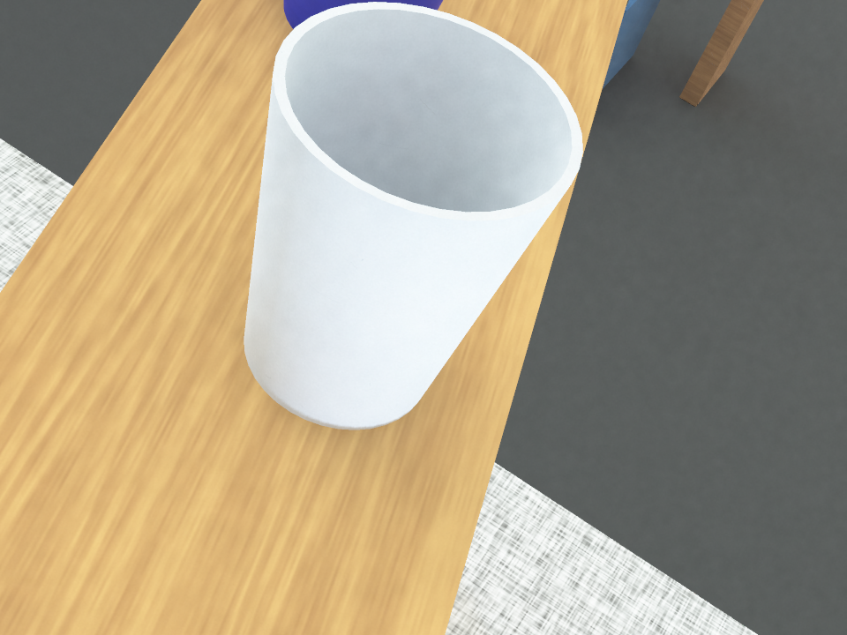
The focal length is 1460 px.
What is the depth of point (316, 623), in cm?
38.0
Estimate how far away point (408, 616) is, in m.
0.39
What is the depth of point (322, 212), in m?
0.36
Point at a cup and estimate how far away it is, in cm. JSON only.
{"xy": [370, 253], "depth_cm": 35.9}
